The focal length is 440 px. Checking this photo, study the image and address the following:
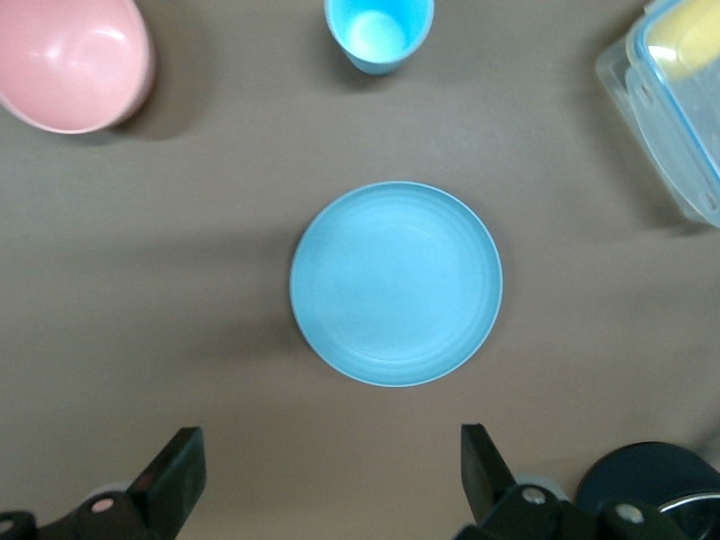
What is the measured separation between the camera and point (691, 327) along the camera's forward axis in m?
0.439

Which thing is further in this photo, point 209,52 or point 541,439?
point 541,439

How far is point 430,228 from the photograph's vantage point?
0.421 m

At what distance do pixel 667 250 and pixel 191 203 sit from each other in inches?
18.40

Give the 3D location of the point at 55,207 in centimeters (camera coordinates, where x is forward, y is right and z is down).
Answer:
(42.0, -29.9, -6.3)

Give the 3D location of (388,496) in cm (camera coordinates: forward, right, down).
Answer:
(47.8, 2.9, 24.8)

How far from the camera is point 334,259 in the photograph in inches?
16.69

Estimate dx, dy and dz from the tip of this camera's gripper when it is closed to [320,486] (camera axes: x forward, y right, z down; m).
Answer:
(0.312, -0.036, 0.176)

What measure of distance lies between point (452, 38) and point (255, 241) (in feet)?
0.857

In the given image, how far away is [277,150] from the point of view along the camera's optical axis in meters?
0.410

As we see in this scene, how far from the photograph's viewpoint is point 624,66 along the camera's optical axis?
34.4 cm

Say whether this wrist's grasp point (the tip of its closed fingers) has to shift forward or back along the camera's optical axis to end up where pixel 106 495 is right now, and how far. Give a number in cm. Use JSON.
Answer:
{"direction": "back", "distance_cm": 5.8}

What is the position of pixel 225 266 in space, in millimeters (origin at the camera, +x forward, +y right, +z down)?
(430, -136, -6)

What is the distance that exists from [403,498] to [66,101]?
51.5cm

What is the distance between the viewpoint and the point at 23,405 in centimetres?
45.8

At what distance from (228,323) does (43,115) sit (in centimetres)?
24.2

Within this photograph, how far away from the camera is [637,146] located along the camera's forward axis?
0.407m

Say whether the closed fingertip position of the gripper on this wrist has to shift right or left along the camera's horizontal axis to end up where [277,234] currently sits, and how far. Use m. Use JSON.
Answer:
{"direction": "left", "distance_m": 0.072}

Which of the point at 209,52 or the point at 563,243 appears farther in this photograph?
the point at 563,243

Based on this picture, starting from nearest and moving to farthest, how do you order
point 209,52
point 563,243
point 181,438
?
point 181,438 → point 209,52 → point 563,243

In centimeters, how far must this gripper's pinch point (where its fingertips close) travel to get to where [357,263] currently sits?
27.1

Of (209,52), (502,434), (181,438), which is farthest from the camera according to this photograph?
(502,434)

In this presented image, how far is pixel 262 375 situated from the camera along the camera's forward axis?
1.482 feet

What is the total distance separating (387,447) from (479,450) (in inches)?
14.40

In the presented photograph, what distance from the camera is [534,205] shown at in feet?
1.371

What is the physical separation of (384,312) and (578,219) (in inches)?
8.25

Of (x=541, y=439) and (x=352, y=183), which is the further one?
(x=541, y=439)
